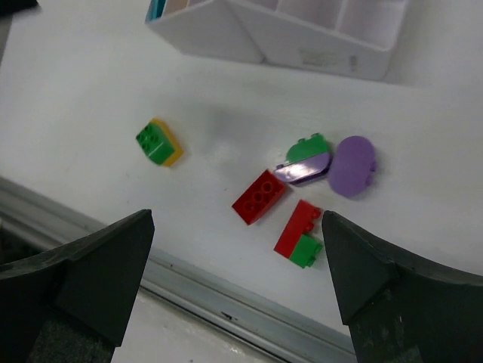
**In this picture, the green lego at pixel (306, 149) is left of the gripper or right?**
Confirmed: right.

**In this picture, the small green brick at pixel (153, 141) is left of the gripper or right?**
Confirmed: left.

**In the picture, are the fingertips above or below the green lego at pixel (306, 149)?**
In the picture, the fingertips are below the green lego at pixel (306, 149).

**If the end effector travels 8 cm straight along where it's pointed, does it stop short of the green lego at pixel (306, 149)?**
Yep

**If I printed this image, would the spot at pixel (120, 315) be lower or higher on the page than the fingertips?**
In the image, the spot at pixel (120, 315) appears lower than the fingertips.

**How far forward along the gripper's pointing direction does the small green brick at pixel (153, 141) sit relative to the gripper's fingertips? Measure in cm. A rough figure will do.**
About 20 cm along the axis.

